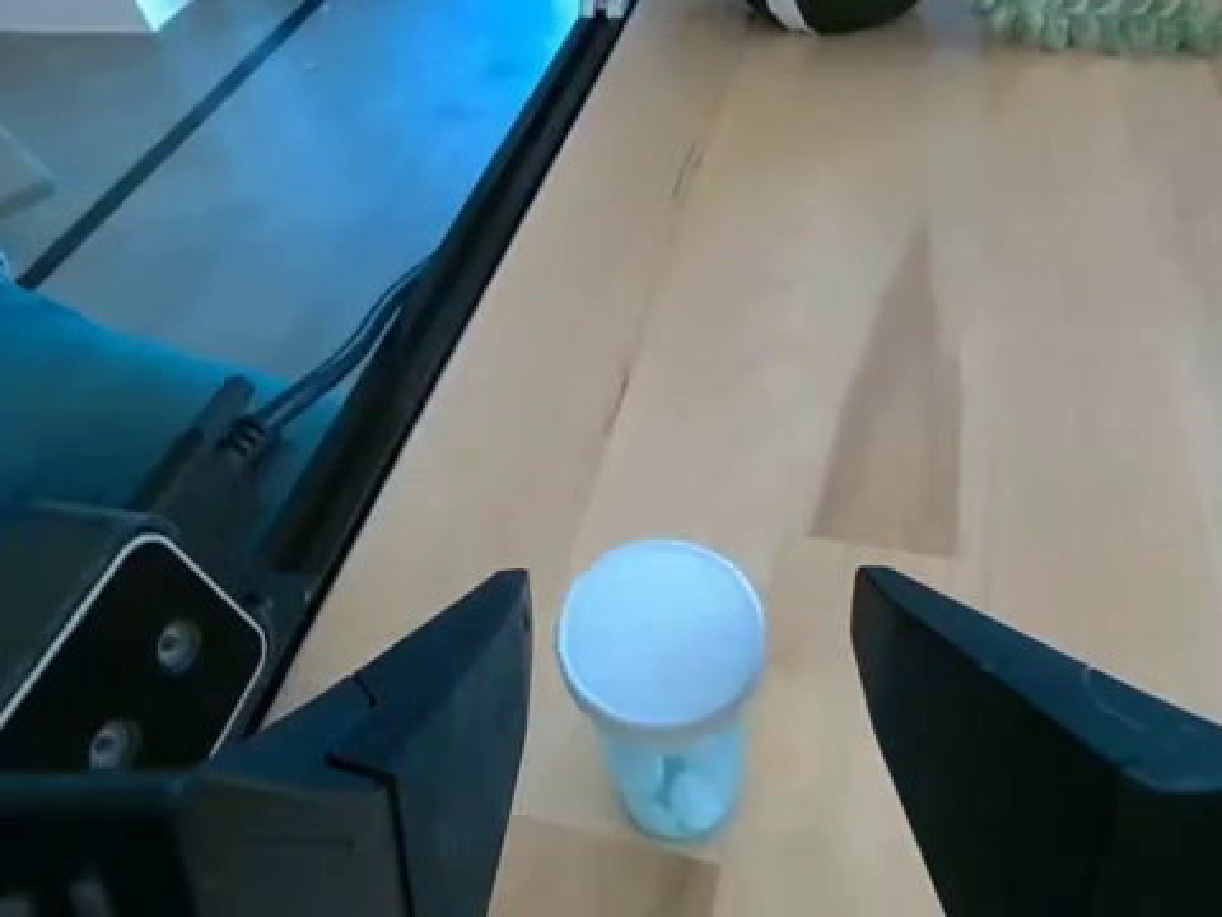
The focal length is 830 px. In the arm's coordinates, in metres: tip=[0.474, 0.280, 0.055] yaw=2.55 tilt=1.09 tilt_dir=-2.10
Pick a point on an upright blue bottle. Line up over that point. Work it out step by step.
Upright blue bottle: at (663, 686)
Going straight down, the gripper lands at: (707, 597)
Error right in the image: about -0.006 m
Error up in the image: about -0.015 m
Image right, in the arm's axes = (cos(yaw), sin(yaw)) = (cos(2.55), sin(2.55)) = (-0.830, 0.558)
Image up, in the arm's axes = (-sin(yaw), cos(yaw)) = (-0.558, -0.830)
Move = error right * image right + error up * image up = -0.006 * (-0.830, 0.558) + (-0.015) * (-0.558, -0.830) = (0.013, 0.009) m
Goal = tip + move = (0.474, 0.280) + (0.013, 0.009) = (0.487, 0.289) m
Distance to move = sqrt(0.013^2 + 0.009^2) = 0.016 m
Lined up to begin with (within 0.02 m)? 0.016 < 0.02, so yes
